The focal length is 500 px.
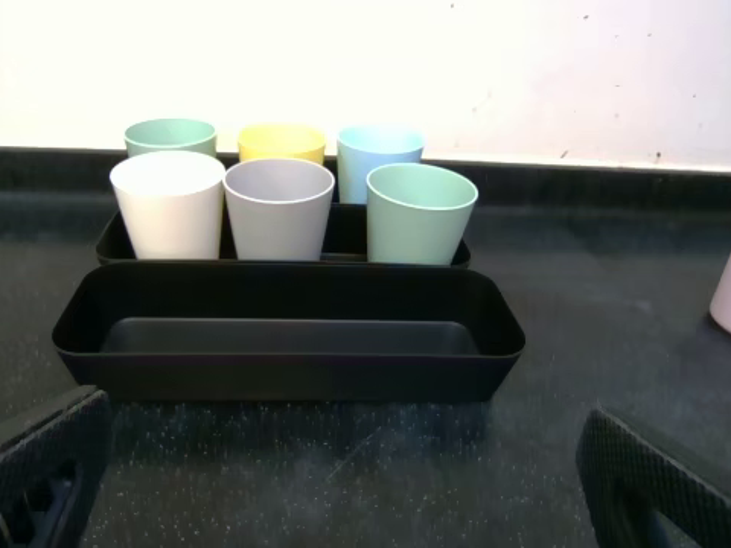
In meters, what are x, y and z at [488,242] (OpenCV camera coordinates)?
(0.114, -0.029, 0.475)

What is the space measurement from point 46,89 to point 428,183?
35.5 cm

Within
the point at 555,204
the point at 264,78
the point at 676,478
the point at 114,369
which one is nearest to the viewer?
the point at 676,478

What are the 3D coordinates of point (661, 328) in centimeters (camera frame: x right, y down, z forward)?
(22.2, 4.1, 39.1)

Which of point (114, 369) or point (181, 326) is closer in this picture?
point (114, 369)

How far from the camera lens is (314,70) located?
445 millimetres

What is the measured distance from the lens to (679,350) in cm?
37.0

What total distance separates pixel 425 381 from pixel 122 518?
0.549 feet

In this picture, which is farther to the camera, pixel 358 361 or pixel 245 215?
pixel 245 215

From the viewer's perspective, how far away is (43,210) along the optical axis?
44.0 centimetres

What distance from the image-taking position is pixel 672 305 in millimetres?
420

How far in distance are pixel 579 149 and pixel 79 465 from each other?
0.540 m

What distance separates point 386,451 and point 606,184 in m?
0.405

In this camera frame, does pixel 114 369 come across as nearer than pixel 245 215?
Yes

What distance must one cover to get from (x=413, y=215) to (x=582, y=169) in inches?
11.24

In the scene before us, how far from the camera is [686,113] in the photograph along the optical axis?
518 millimetres

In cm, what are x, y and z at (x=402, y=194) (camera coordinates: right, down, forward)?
(2.7, -6.0, 37.5)

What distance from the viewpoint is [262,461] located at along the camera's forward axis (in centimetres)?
25.1

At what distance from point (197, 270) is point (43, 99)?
270mm

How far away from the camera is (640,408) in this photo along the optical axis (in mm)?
316

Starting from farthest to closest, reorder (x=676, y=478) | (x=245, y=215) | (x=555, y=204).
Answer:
1. (x=555, y=204)
2. (x=245, y=215)
3. (x=676, y=478)

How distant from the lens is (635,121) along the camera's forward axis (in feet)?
1.688

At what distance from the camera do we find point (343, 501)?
0.239 meters
